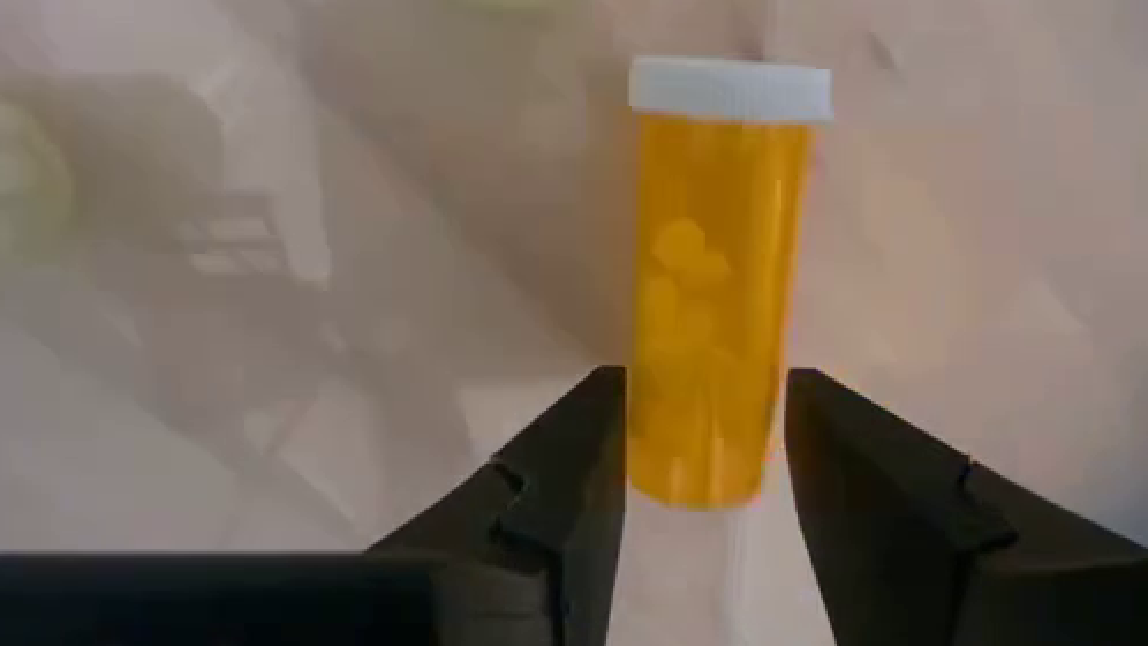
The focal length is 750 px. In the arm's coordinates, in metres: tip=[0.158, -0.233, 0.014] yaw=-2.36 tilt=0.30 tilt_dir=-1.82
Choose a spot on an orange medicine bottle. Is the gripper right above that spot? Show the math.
Orange medicine bottle: at (715, 298)
Where the gripper would land: (716, 392)
Offset right in the image ≈ -0.005 m
Offset up in the image ≈ 0.018 m
Image right, in the arm's axes = (cos(yaw), sin(yaw)) = (cos(-2.36), sin(-2.36)) = (-0.710, -0.704)
Image up, in the arm's axes = (-sin(yaw), cos(yaw)) = (0.704, -0.710)
Move = offset right · image right + offset up · image up = -0.005 · (-0.710, -0.704) + 0.018 · (0.704, -0.710) = (0.016, -0.009) m
Target = tip + move = (0.158, -0.233) + (0.016, -0.009) = (0.174, -0.242) m
Distance to move = √(0.016² + (-0.009)²) = 0.018 m
Lined up (within 0.02 m)? 0.018 < 0.02, so yes
